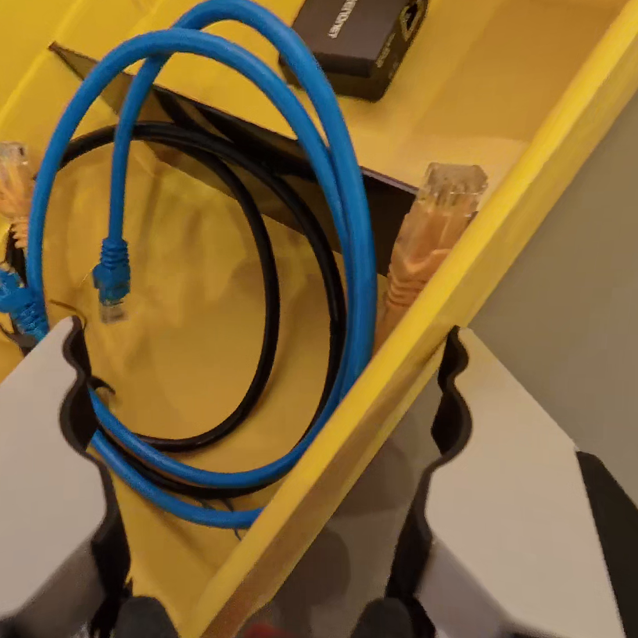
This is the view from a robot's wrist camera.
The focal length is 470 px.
Query: For this image, determine the depth of the spot at pixel 227,608. Answer in inches. Number only.
Result: 3.9
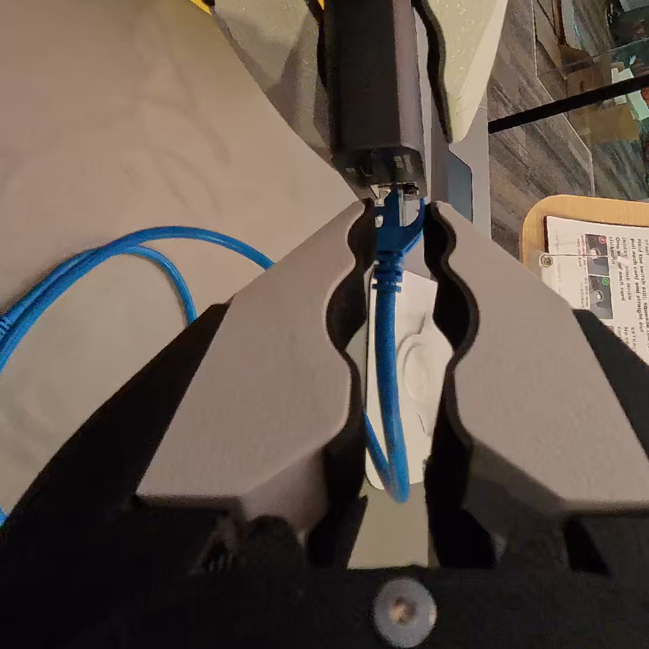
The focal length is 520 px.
Query: For this image, determine the depth of the spot at pixel 558,442. Answer in inches. Number only.
Result: 2.7
